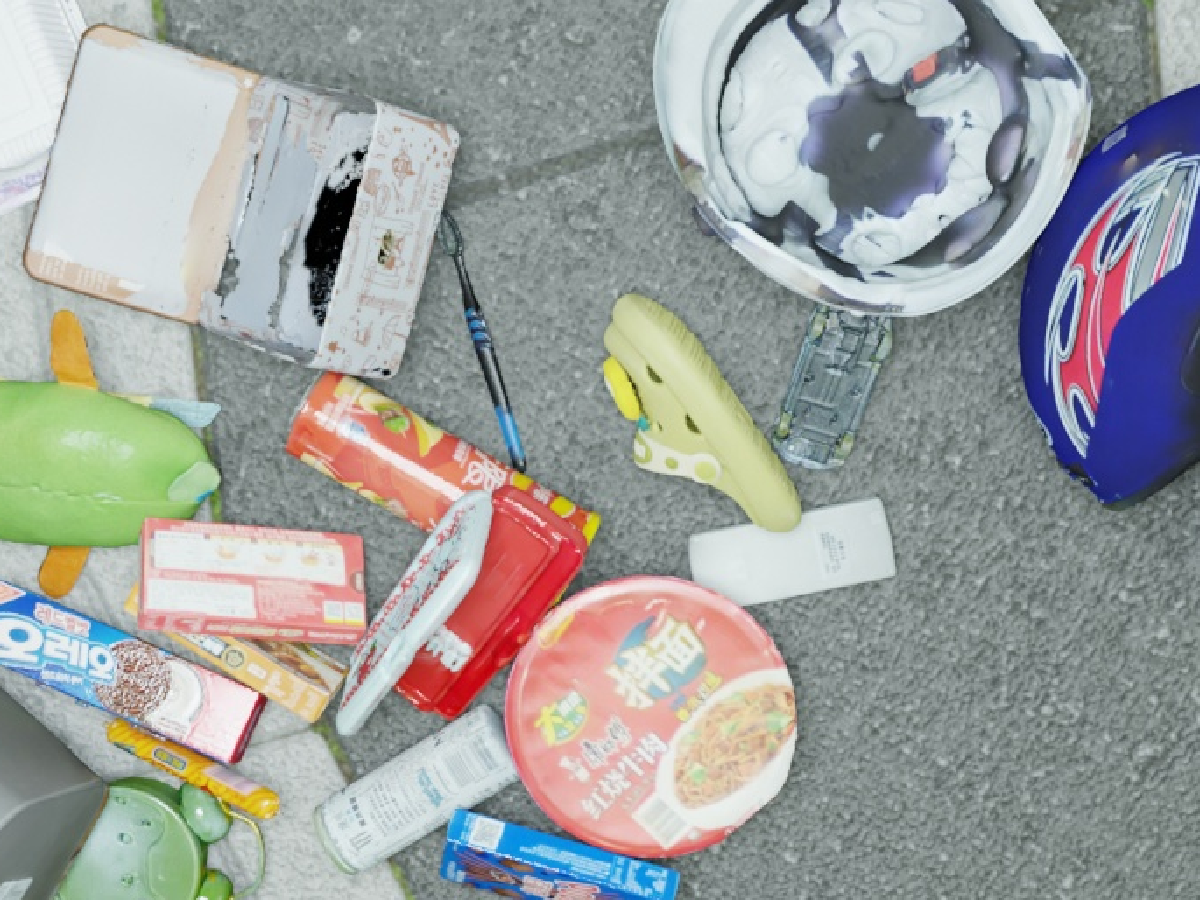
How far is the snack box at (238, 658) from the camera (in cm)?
111.5
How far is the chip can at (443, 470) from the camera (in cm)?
109.2
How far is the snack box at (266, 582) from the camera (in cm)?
108.9
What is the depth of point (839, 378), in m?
1.055
